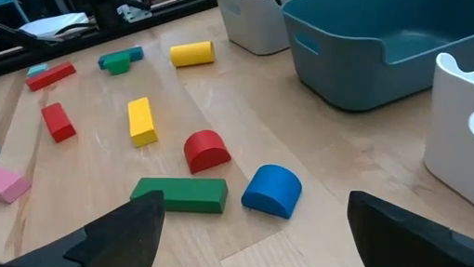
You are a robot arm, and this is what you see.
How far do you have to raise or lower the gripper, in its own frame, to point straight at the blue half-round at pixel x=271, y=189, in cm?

It's 4.3cm down.

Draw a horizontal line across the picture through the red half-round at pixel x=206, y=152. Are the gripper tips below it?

Yes.

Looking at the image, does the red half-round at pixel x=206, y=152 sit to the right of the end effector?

No

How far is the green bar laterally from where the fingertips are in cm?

Should be 4.5cm to the left.

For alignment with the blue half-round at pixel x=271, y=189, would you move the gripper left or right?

Right!

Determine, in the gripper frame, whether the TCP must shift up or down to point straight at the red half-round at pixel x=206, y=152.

You'd move down.

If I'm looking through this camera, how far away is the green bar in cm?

Looks like 22.9cm.

